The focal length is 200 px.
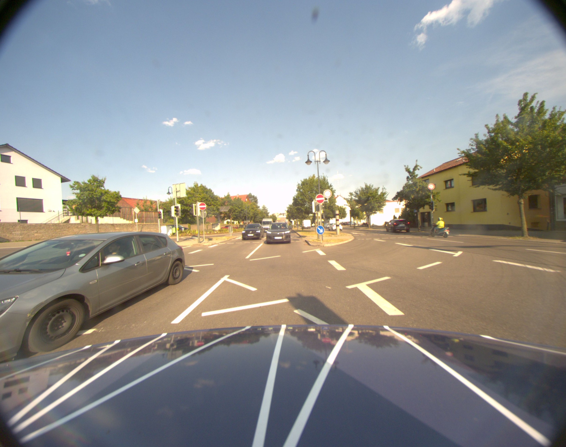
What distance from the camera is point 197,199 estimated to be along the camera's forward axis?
30022 millimetres

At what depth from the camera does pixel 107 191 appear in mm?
21048

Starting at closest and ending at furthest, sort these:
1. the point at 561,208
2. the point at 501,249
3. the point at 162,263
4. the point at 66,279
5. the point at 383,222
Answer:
the point at 66,279 < the point at 162,263 < the point at 501,249 < the point at 561,208 < the point at 383,222

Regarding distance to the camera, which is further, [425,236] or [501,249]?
[425,236]

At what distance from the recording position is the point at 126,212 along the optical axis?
36977mm

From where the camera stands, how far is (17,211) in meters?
25.7

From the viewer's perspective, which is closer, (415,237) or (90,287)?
(90,287)

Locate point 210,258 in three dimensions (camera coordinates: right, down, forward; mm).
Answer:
(-3712, 1665, 10045)

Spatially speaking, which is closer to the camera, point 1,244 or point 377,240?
point 377,240

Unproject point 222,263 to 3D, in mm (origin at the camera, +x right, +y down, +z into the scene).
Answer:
(-2696, 1662, 8753)

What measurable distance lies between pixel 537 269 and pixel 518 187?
33.9 feet

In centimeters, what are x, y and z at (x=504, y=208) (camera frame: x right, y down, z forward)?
(1997, -157, 1798)

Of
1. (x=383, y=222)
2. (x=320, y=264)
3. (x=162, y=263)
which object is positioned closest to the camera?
(x=162, y=263)

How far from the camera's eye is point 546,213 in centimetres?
1809

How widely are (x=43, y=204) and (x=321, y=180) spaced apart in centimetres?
3904

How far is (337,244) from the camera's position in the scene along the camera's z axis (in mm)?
13837

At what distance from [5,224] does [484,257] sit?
41404 mm

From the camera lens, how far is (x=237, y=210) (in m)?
40.1

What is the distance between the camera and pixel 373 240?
16616mm

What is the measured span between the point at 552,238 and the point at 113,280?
2188 cm

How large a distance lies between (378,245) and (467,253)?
4597 mm

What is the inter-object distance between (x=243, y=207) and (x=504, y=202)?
37.2m

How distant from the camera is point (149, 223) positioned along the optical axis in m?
39.9
